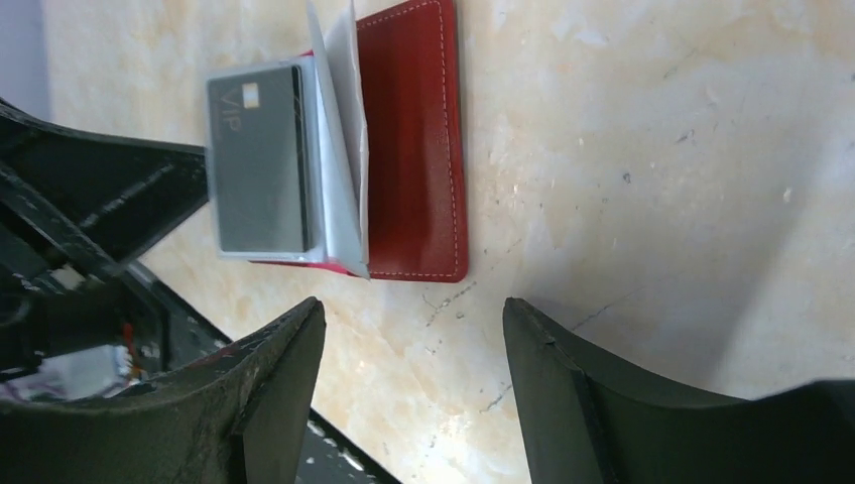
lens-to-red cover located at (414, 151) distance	17 cm
